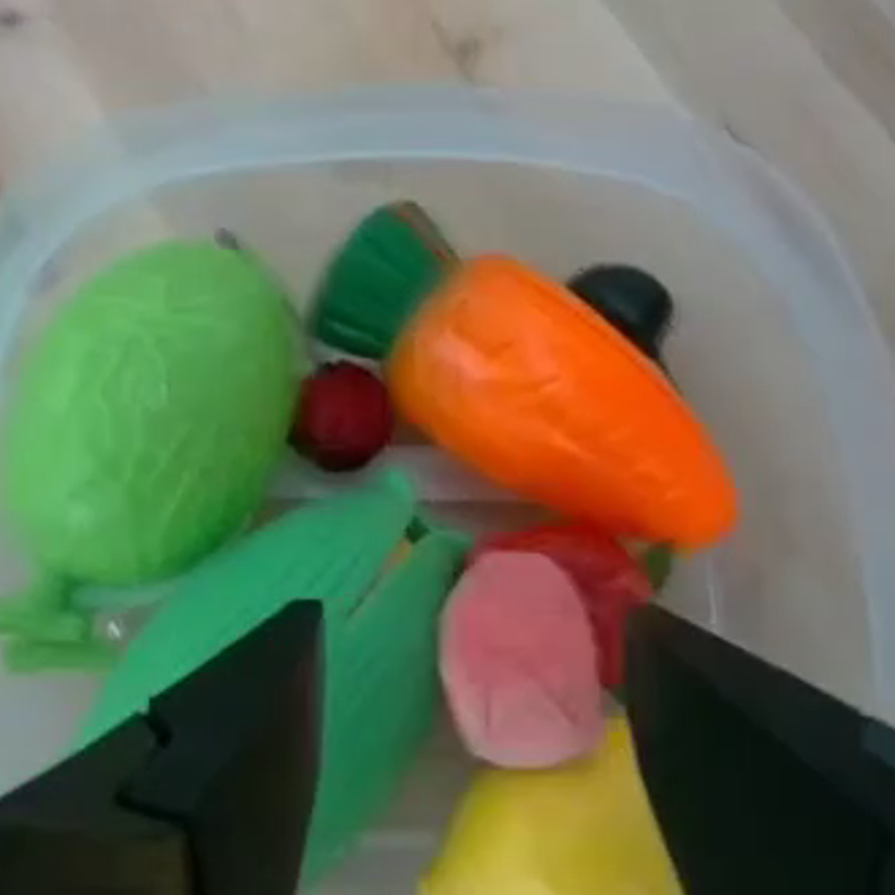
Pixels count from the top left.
Measured from the fingertips, the green bumpy fruit at column 155, row 391 is 9.4 cm away.
To line the gripper up with the small red toy strawberry at column 343, row 427, it needs to move 2.2 cm left.
Counting only the direction the gripper points, the small red toy strawberry at column 343, row 427 is ahead of the jaw tips by 8.3 cm.
